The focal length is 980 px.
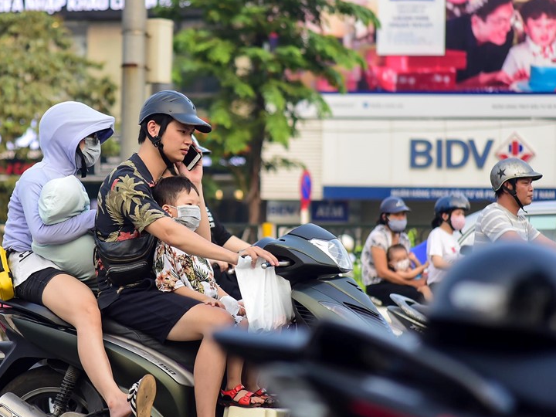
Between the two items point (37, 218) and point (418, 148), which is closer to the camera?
point (37, 218)

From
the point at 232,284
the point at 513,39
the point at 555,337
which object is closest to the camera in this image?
the point at 555,337

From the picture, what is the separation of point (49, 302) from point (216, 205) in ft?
85.1

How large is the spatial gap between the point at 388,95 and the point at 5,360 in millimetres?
26889

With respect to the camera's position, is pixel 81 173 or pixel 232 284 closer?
pixel 81 173

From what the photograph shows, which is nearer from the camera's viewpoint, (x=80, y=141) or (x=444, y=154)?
(x=80, y=141)

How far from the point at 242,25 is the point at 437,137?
1083cm

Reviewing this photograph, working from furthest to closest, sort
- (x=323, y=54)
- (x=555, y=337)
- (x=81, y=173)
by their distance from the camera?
1. (x=323, y=54)
2. (x=81, y=173)
3. (x=555, y=337)

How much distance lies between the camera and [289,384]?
1.48 meters

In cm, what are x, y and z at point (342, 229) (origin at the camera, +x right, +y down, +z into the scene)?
(86, 28, 1313)

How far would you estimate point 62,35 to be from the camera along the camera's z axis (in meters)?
25.4

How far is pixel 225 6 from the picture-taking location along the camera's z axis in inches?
825

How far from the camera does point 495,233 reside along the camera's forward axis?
511 cm

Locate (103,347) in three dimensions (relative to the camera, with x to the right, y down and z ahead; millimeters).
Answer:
(-686, 546, 3857)

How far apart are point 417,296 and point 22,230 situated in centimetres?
430

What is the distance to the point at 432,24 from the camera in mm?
30069

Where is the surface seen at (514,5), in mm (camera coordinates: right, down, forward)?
(7235, -6221, 30107)

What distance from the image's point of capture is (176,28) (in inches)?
1073

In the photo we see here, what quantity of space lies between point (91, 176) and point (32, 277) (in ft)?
14.1

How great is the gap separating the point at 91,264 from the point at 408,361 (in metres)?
3.02

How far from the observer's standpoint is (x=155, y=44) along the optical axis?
309 inches

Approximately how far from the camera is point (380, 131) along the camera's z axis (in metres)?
30.4

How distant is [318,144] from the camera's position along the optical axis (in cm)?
3048
